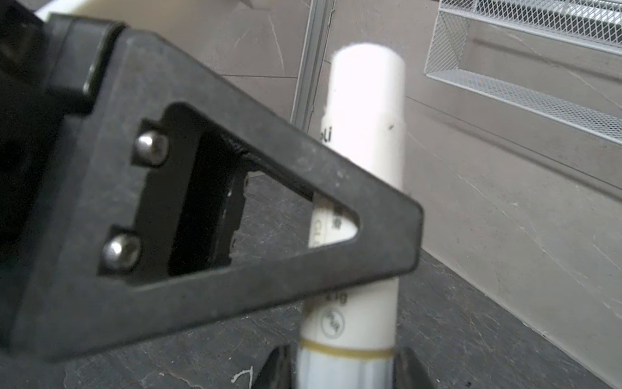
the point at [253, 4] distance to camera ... 5.1 in
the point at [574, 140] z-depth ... 18.7 in
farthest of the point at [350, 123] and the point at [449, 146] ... the point at [449, 146]
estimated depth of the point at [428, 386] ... 3.1 in
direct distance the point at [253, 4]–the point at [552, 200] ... 21.3 in
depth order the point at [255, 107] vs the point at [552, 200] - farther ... the point at [552, 200]
